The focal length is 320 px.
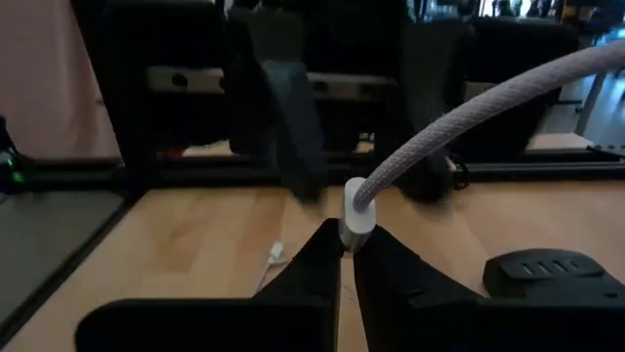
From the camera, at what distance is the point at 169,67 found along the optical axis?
13.1cm

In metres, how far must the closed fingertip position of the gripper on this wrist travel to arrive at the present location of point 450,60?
0.072

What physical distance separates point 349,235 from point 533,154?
1.738 feet

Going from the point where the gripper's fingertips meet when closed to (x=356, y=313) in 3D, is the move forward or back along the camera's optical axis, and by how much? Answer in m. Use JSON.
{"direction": "forward", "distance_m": 0.157}

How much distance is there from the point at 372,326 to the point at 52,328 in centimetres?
30.8

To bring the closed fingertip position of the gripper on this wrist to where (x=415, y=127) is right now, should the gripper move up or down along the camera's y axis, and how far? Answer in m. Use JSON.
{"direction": "up", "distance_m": 0.034}

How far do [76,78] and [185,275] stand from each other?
197.0 centimetres

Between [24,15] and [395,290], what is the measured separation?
2.317 m

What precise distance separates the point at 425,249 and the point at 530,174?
0.244 m

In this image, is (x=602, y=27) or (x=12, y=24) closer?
(x=12, y=24)

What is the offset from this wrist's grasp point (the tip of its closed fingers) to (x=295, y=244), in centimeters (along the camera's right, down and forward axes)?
(-3.2, 5.5, 23.6)

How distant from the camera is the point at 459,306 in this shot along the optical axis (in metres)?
0.040

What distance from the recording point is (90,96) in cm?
177.5

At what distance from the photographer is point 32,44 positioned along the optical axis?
1.667m

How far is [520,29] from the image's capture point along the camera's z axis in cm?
12.5

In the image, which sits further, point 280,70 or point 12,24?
point 12,24

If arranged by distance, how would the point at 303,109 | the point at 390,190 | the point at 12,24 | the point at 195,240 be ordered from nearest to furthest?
the point at 303,109
the point at 195,240
the point at 390,190
the point at 12,24

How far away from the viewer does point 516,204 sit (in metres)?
0.403

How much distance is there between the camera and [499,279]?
0.867 feet

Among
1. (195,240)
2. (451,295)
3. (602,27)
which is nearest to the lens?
(451,295)

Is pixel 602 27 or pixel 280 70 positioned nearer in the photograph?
pixel 280 70

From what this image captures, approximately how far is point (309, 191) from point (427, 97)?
2.03 inches

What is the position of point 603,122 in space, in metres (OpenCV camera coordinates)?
(2.646, -0.503, 2.883)

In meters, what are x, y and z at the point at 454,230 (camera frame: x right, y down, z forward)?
(0.159, 0.060, 0.360)

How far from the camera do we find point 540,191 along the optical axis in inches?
16.96

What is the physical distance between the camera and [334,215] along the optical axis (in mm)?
393

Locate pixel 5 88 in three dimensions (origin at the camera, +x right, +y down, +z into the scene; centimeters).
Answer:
(-174.4, -49.9, 176.6)
